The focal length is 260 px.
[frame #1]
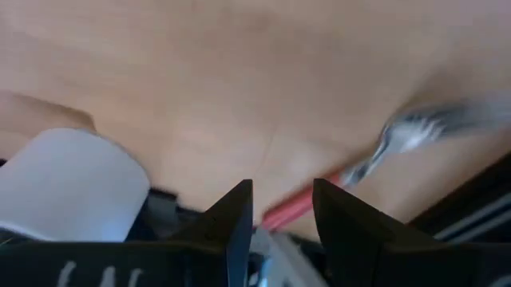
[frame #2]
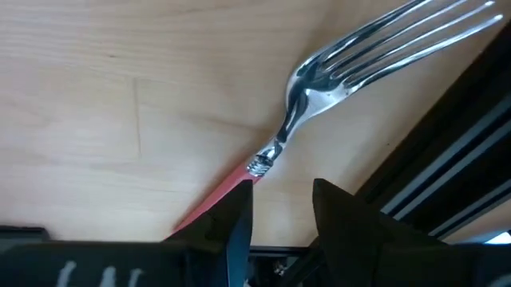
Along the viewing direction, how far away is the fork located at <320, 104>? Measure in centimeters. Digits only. 9.8
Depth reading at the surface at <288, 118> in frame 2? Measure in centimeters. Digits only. 10.2
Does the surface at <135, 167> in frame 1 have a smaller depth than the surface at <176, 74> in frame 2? No
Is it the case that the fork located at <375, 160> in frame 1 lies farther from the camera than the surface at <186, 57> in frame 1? Yes
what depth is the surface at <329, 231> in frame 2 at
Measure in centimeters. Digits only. 8.5
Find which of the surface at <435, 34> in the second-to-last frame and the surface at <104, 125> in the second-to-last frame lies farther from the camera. surface at <104, 125> in the second-to-last frame
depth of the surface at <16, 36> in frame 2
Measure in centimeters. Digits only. 7.9
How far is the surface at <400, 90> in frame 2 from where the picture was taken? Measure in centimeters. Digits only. 9.8
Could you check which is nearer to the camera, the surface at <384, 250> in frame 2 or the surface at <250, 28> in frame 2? surface at <384, 250> in frame 2
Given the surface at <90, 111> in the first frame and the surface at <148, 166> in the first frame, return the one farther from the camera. surface at <148, 166> in the first frame
